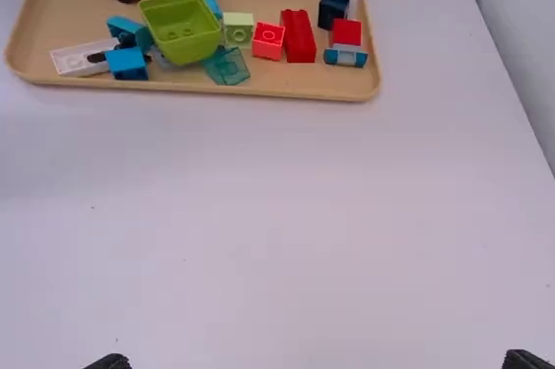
Prompt: If something is placed just right of the green block at column 239, row 24 in the picture, is it on the side of the green block at column 239, row 24 that faces the blue block at column 127, row 63?
Response: no

Prompt: If the blue block at column 127, row 63 had been mistakenly moved to exactly where the red block at column 300, row 45 is, which way would it need to go back in the image, left or right?
Response: left

